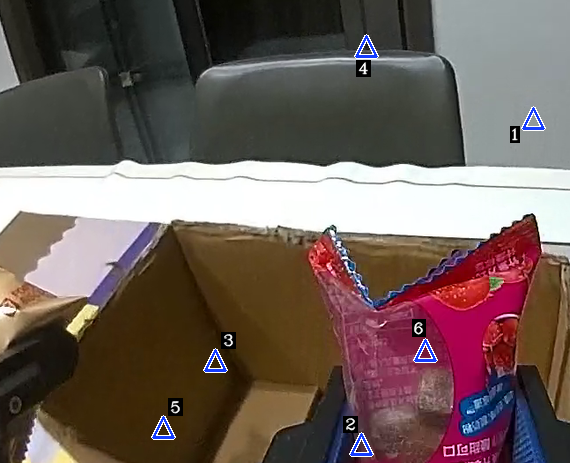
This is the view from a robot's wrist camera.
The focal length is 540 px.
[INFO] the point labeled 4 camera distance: 156.0 centimeters
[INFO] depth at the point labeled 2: 9.6 centimeters
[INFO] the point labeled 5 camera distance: 32.0 centimeters
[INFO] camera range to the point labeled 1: 125.5 centimeters
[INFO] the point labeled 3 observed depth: 37.4 centimeters
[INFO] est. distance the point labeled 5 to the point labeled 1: 123.9 centimeters
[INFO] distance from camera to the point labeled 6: 9.5 centimeters
